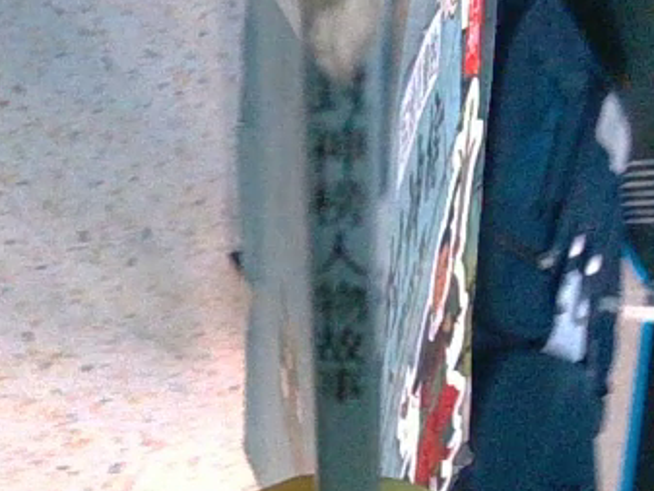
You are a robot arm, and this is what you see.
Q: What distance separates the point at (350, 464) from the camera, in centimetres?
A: 5.7 centimetres
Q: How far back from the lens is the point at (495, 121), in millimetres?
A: 358 millimetres
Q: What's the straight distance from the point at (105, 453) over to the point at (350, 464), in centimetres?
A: 22.5 centimetres
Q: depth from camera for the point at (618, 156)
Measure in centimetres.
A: 54.1 centimetres
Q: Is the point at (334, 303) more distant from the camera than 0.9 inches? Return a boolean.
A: true
